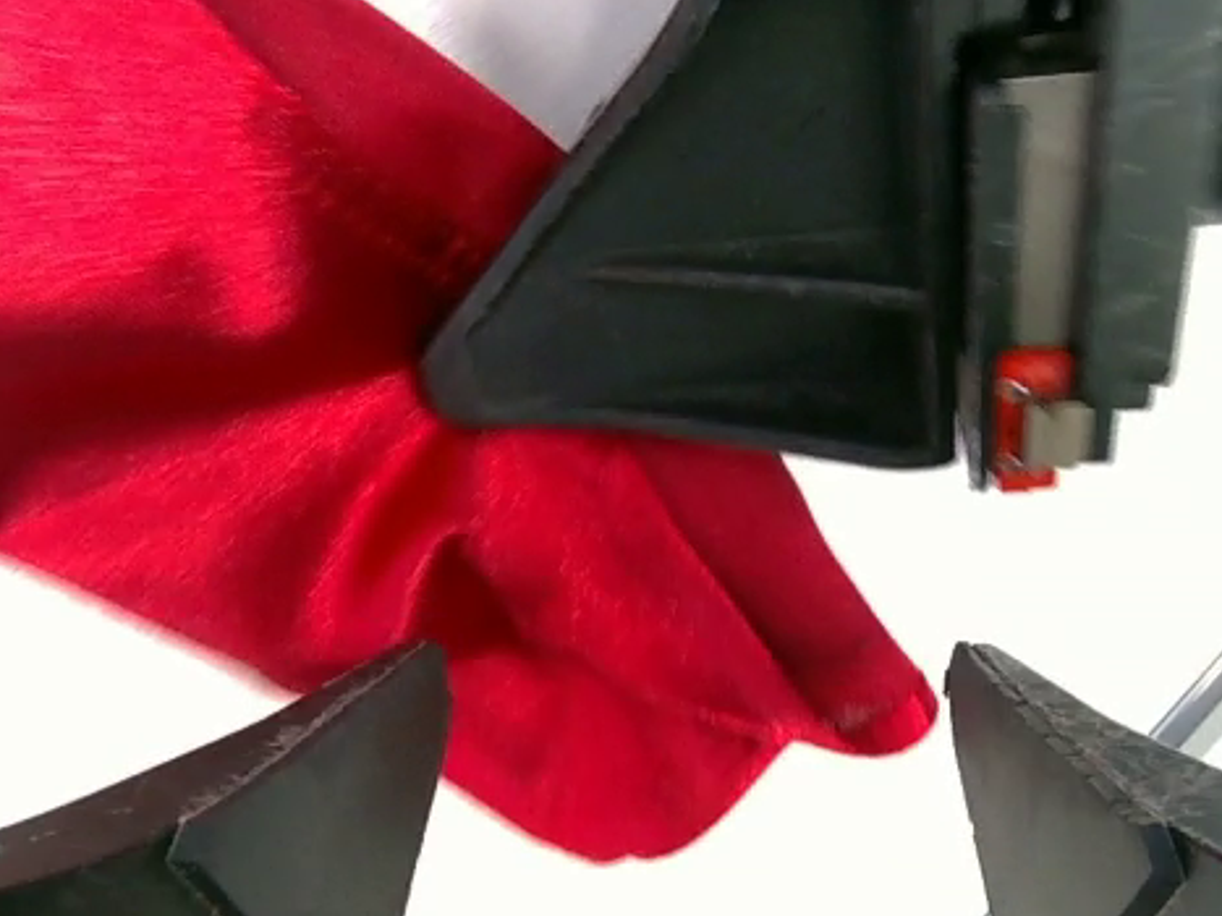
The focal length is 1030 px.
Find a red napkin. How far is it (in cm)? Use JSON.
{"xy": [197, 194], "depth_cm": 14.1}
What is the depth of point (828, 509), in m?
0.22
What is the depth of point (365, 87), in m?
0.15
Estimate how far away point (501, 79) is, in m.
0.16
